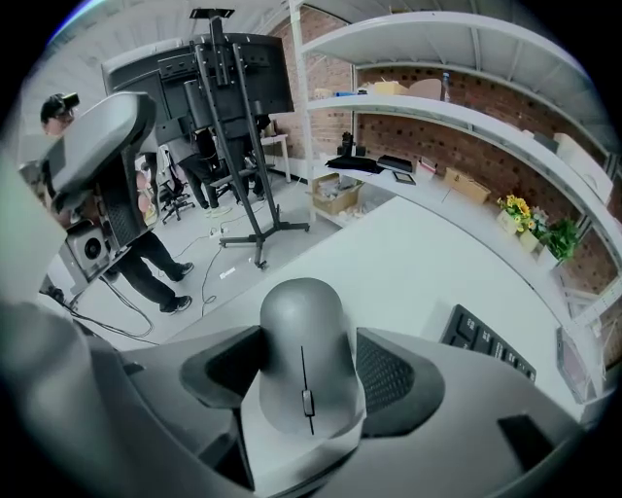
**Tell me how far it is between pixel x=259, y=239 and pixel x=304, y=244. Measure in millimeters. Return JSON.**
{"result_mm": 417}

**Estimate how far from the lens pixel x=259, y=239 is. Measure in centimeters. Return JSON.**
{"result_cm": 127.1}

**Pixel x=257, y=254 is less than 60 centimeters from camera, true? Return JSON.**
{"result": false}

